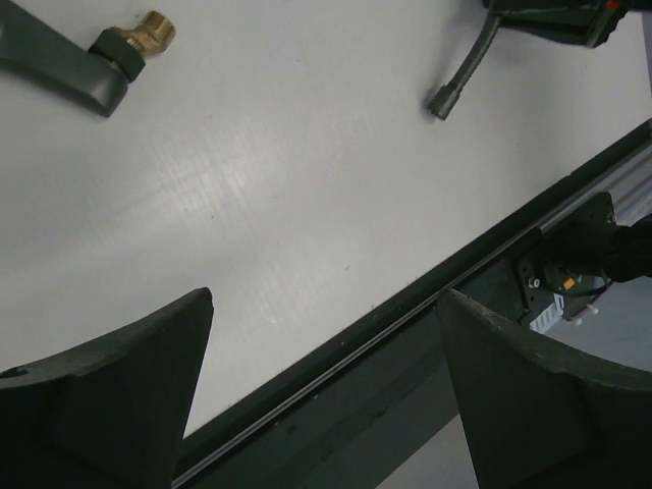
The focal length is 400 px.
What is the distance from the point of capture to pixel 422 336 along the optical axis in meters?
0.408

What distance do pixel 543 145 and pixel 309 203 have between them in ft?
1.022

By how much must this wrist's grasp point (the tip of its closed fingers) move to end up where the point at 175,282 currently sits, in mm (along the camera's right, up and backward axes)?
(-110, -6, -142)

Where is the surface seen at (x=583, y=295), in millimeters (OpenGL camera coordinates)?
(334, -59, -519)

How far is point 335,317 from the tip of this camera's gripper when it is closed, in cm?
21.5

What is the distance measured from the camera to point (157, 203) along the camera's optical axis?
0.916ft

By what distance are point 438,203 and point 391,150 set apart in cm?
7.7

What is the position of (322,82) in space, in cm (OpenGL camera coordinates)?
(-0.5, 13.8, -32.7)

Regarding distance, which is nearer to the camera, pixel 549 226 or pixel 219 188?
pixel 219 188

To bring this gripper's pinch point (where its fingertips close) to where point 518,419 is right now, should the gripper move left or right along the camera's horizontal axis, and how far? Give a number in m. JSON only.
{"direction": "right", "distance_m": 0.042}

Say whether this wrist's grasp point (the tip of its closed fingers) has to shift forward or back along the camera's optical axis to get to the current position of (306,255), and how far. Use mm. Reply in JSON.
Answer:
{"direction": "forward", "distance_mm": 189}

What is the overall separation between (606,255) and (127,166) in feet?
1.535

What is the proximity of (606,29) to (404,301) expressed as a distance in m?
0.286

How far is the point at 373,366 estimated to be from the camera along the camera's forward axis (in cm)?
38.3

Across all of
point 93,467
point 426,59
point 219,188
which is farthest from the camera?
point 426,59

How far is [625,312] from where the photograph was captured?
0.595 meters

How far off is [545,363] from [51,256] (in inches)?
11.07

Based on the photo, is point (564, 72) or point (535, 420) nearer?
point (535, 420)

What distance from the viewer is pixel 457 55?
0.390m

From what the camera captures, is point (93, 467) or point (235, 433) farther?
point (235, 433)

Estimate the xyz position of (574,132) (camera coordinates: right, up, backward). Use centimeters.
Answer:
(30.5, 14.6, -49.1)

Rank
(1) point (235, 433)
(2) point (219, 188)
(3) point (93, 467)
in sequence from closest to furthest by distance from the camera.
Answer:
1. (3) point (93, 467)
2. (2) point (219, 188)
3. (1) point (235, 433)

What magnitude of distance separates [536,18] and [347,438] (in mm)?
413

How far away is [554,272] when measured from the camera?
19.02 inches

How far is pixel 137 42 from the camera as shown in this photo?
242 mm

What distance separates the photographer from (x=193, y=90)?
281 millimetres

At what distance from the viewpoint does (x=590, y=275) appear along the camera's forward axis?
1.673 feet
